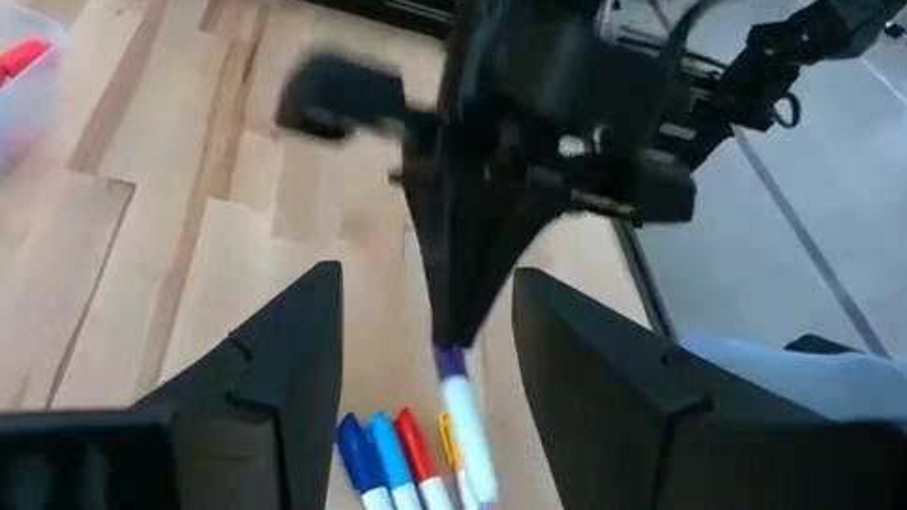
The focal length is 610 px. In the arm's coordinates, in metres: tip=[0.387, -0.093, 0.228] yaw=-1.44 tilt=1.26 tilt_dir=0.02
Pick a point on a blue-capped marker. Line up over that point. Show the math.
Blue-capped marker: pixel (360, 460)
Where the gripper would land: below the image
Offset right in the image ≈ 0.051 m
Offset up in the image ≈ 0.074 m
Image right, in the arm's axes = (cos(yaw), sin(yaw)) = (cos(-1.44), sin(-1.44)) = (0.130, -0.991)
Image up, in the arm's axes = (-sin(yaw), cos(yaw)) = (0.991, 0.130)
Move = offset right × image right + offset up × image up = 0.051 × (0.130, -0.991) + 0.074 × (0.991, 0.130) = (0.080, -0.041) m
New position = tip + move = (0.387, -0.093) + (0.080, -0.041) = (0.467, -0.134) m
Length of the move = √(0.080² + (-0.041)²) = 0.090 m
Already lined up (within 0.02 m)? 0.090 ≥ 0.02, so no
